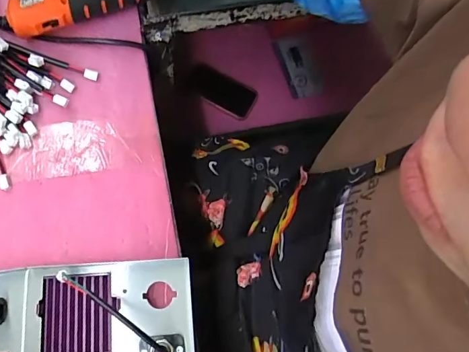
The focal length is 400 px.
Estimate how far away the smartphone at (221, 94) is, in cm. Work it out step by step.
Opposite edges: (188, 71), (253, 107)
Real size across the view ≈ 15.6 cm
Size in pixels = √((253 - 188)² + (107 - 71)²) = 74 px
Depth = focal length · real size / size in pixels = 400 · 15.6 / 74 = 84.3 cm
